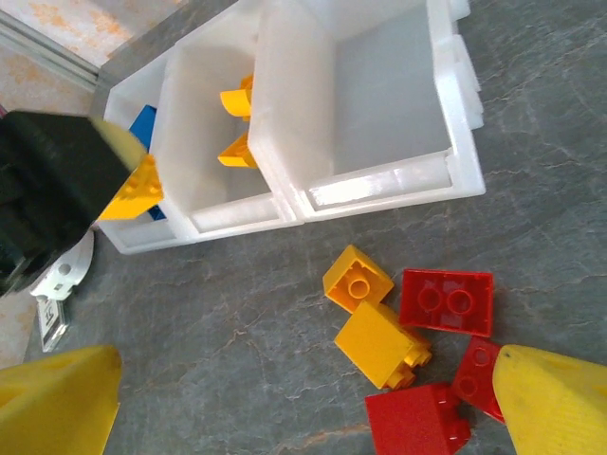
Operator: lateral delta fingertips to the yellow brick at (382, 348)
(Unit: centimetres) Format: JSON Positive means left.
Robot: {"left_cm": -4.1}
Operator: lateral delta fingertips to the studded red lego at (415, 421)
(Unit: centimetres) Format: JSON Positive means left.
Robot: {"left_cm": -5.4}
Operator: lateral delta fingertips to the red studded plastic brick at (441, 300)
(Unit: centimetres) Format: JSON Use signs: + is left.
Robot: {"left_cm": -7.2}
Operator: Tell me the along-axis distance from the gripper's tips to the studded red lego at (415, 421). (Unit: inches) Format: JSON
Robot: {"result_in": 2.1}
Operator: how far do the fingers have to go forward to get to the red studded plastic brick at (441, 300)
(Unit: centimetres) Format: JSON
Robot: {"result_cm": 9.4}
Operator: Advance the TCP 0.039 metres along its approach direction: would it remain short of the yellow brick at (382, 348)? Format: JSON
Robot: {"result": true}
